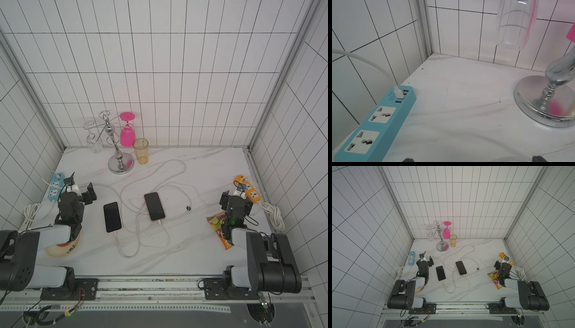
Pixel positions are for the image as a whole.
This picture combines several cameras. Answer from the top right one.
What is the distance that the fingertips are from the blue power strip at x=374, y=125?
Around 7.6 inches.

